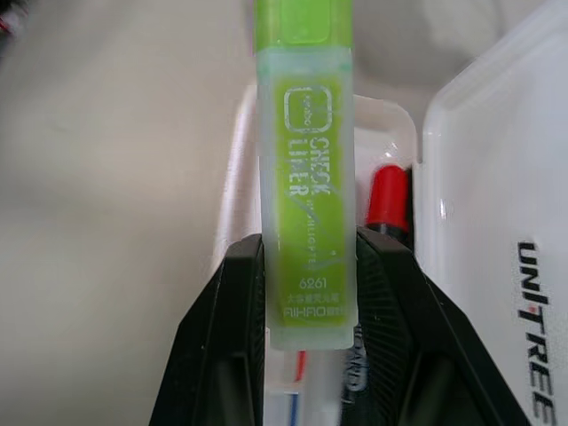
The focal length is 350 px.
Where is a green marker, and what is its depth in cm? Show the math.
Pixel: (304, 61)
Edge pixels: (261, 175), (353, 173)
Apparent size = √((353 − 261)² + (175 − 173)²) = 92 px
Physical size ≈ 2.2 cm
Distance = focal length × physical size / apparent size = 350 × 2.2 / 92 = 8.4 cm
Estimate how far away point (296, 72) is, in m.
0.083
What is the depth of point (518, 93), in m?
0.132
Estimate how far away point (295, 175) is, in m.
0.084
